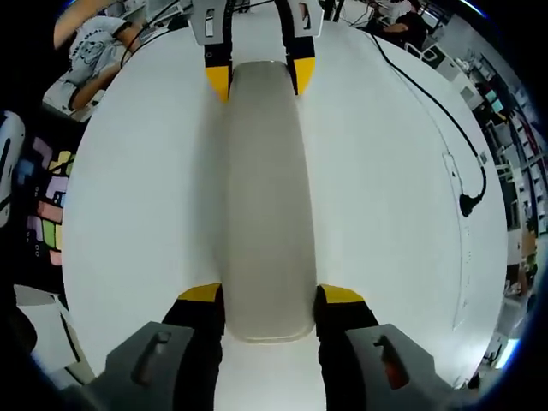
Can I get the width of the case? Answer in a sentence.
I'd say 1.9 in.
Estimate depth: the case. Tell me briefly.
Estimated at 4.0 in.
